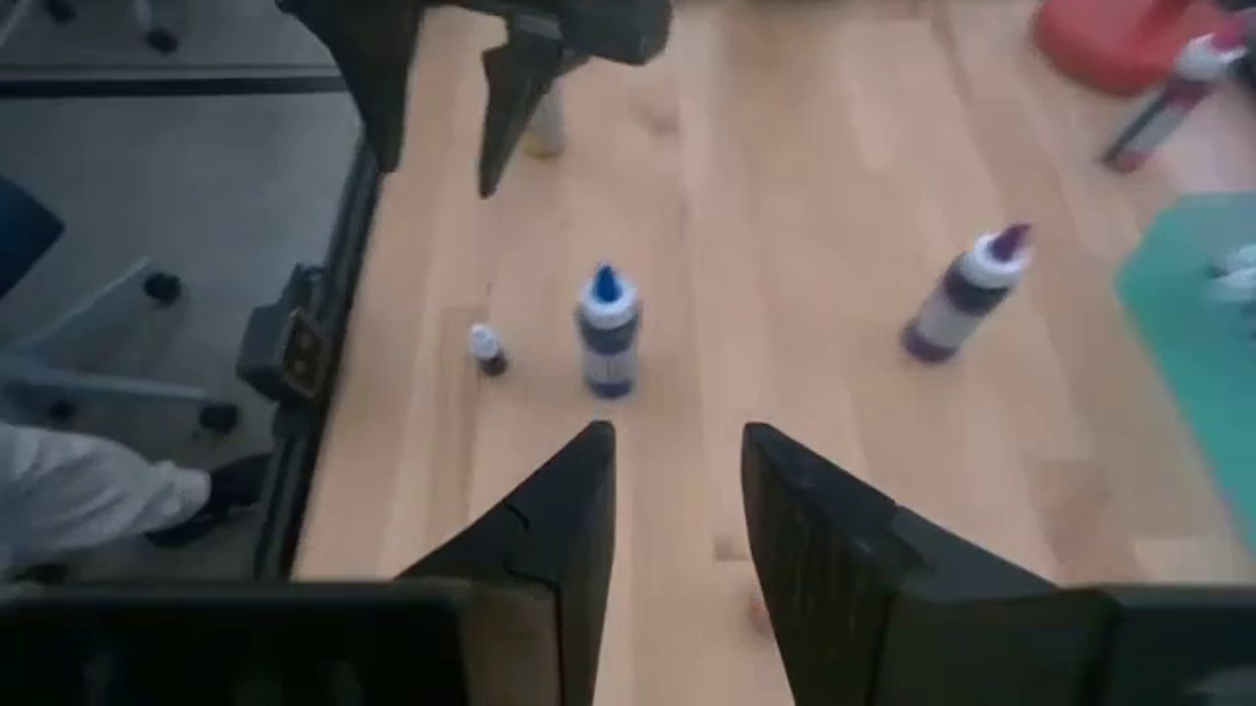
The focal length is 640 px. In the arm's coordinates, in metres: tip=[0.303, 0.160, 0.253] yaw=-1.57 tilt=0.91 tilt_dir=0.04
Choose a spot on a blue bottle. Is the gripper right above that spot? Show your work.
Blue bottle: at (609, 312)
Where the gripper would land: (670, 648)
Offset right in the picture ≈ -0.027 m
Offset up in the picture ≈ 0.148 m
Picture right, in the arm's axes = (cos(yaw), sin(yaw)) = (cos(-1.57), sin(-1.57)) = (0.001, -1.000)
Picture up, in the arm's axes = (-sin(yaw), cos(yaw)) = (1.000, 0.001)
Move = offset right · picture right + offset up · picture up = -0.027 · (0.001, -1.000) + 0.148 · (1.000, 0.001) = (0.148, 0.027) m
Target = tip + move = (0.303, 0.160) + (0.148, 0.027) = (0.451, 0.187) m
Length of the move = √(0.148² + 0.027²) = 0.150 m
Lined up (within 0.02 m)? 0.150 ≥ 0.02, so no
